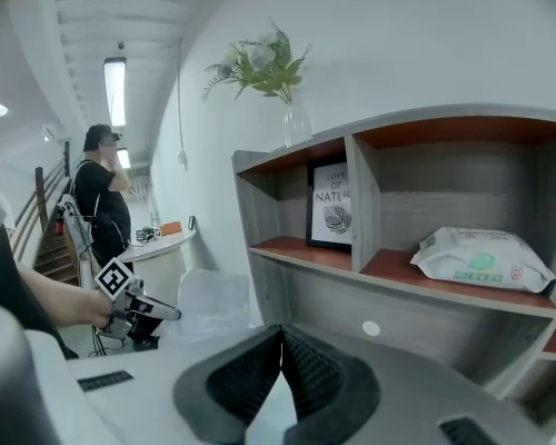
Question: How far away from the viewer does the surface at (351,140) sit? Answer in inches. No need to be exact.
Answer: 8

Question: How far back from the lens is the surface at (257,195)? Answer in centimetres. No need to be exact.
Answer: 49

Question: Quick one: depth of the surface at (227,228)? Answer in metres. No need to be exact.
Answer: 0.87

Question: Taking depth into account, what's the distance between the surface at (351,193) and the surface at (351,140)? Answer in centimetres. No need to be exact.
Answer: 7

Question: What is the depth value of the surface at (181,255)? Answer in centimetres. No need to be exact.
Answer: 94

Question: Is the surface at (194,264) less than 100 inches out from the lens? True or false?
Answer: True.

